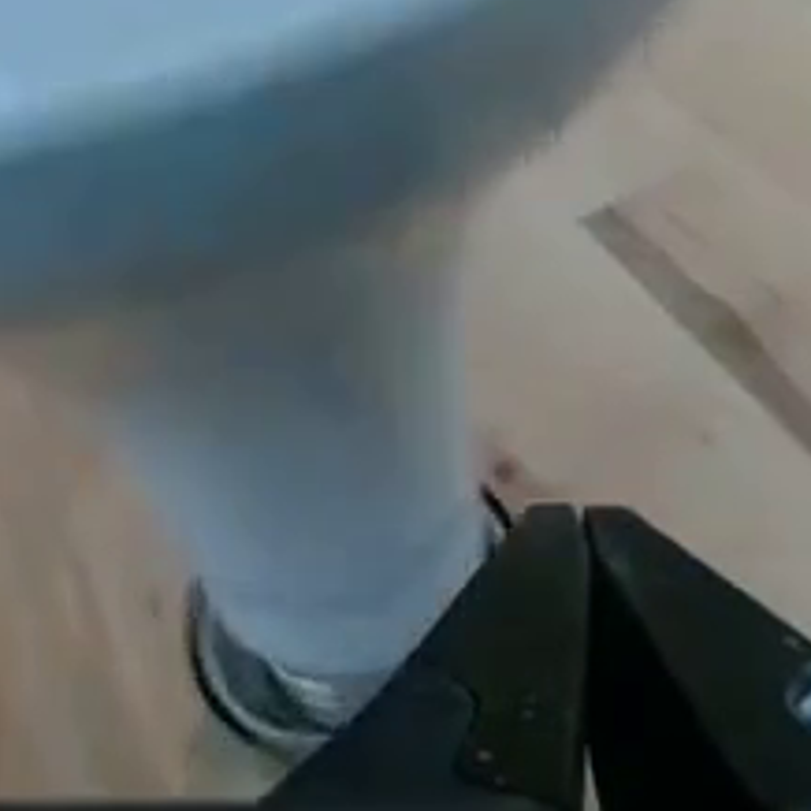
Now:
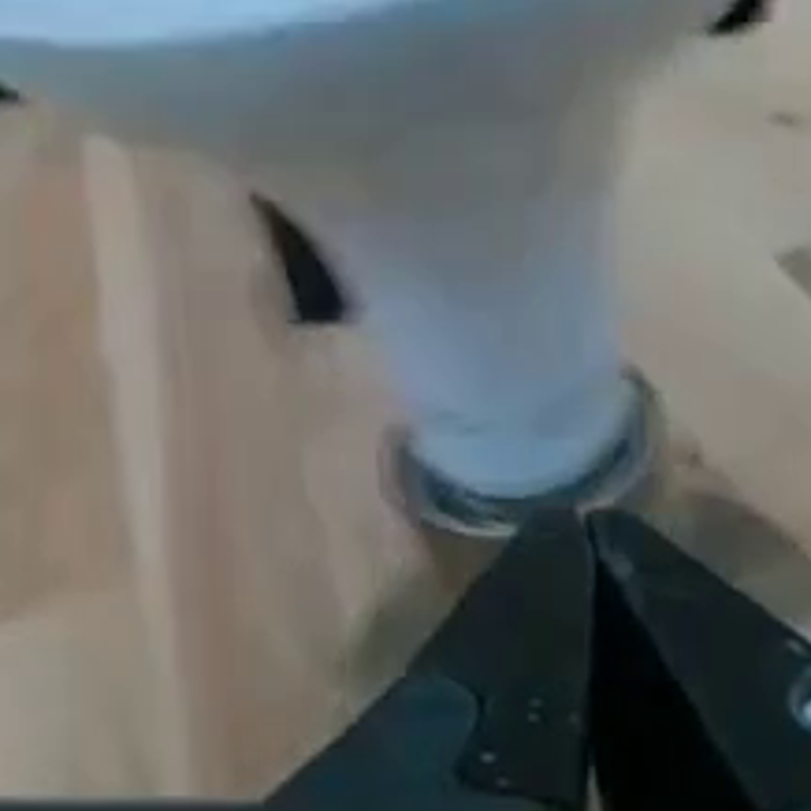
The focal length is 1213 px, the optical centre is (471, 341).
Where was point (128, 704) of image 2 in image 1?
out of view
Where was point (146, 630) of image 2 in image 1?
out of view
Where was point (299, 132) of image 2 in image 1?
moved
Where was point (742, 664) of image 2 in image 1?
on the gripper
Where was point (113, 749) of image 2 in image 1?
out of view
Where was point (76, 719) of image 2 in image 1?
out of view
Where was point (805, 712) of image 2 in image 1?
on the gripper
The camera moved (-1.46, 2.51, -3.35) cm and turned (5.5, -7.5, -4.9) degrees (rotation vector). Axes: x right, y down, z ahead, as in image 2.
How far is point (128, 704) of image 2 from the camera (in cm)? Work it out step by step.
Match in image 1: out of view, so can't triangulate
Depth by eye ~ 25.7 cm
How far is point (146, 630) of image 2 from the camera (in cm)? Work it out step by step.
Match in image 1: out of view, so can't triangulate
Depth by eye ~ 27.1 cm
